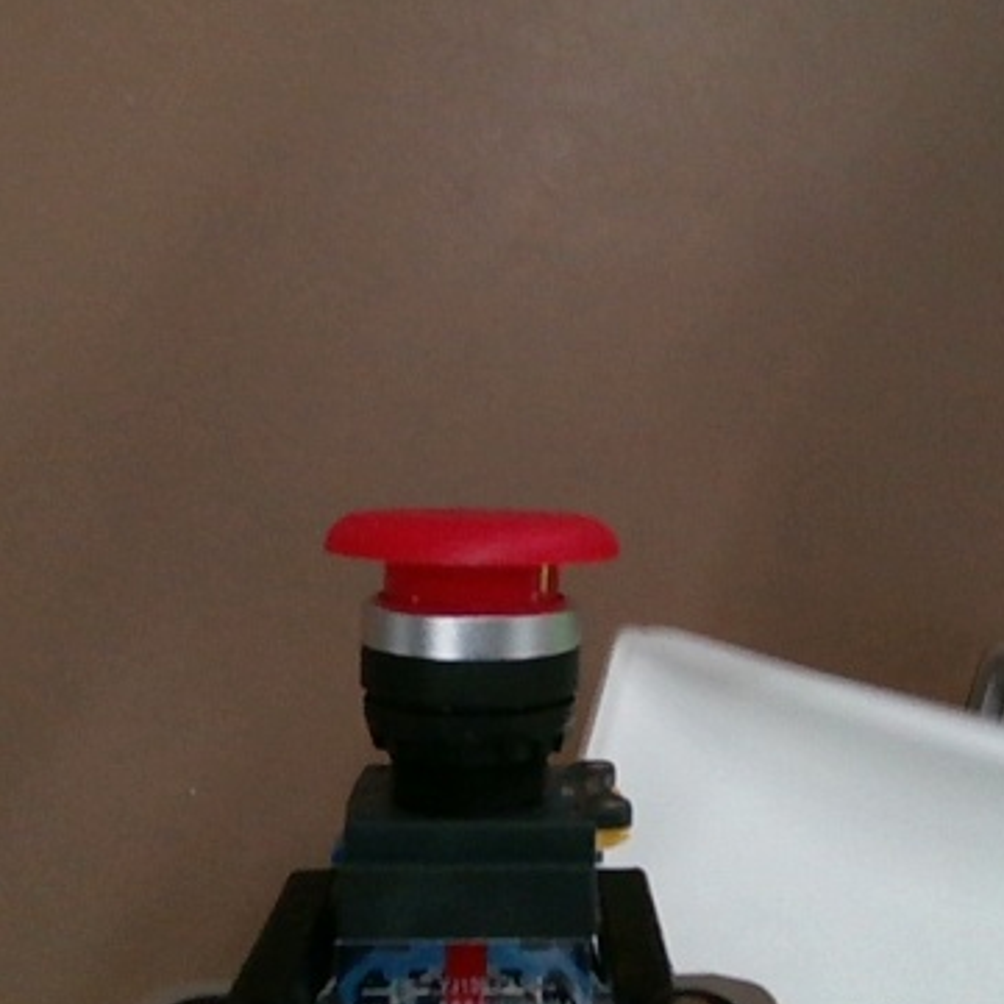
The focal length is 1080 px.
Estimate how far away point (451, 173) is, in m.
0.39
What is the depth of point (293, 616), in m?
0.40
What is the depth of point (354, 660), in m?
0.40
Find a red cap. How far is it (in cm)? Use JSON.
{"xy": [454, 563], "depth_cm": 13.5}
